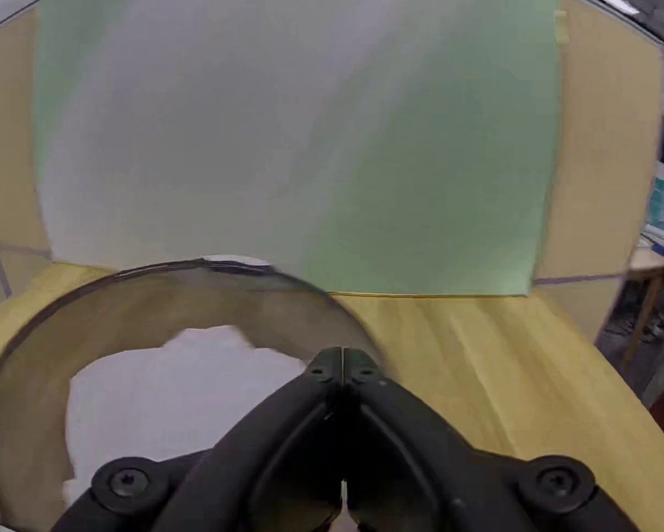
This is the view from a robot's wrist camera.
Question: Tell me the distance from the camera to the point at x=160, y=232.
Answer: Somewhere near 55.2 cm.

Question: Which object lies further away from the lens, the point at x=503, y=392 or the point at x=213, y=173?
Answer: The point at x=213, y=173, by depth.

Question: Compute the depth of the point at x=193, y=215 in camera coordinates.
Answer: About 53.5 cm.

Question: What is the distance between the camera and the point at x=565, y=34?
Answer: 36.5 cm.

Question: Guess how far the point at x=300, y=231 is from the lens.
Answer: Depth: 54.3 cm.

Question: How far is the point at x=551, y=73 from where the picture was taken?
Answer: Somewhere near 39.2 cm.

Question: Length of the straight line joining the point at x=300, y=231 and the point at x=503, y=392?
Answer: My estimate is 41.7 cm.

